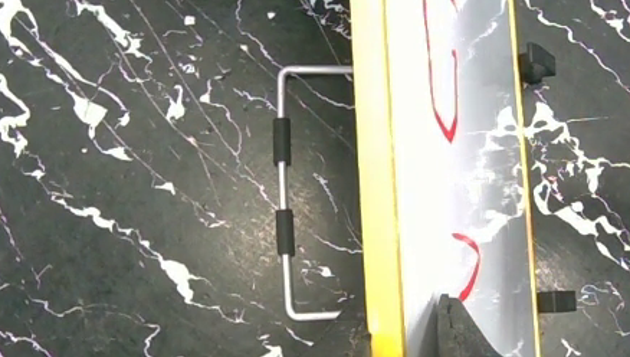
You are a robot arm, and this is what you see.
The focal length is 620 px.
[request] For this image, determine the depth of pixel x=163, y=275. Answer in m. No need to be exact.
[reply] about 0.37m
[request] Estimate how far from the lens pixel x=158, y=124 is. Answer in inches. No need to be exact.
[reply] about 15in
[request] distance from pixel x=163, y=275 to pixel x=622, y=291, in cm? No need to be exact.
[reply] about 29cm
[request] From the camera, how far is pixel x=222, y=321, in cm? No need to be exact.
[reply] about 37cm
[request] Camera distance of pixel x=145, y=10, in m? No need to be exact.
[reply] about 0.40m
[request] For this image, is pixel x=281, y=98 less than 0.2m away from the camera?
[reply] no
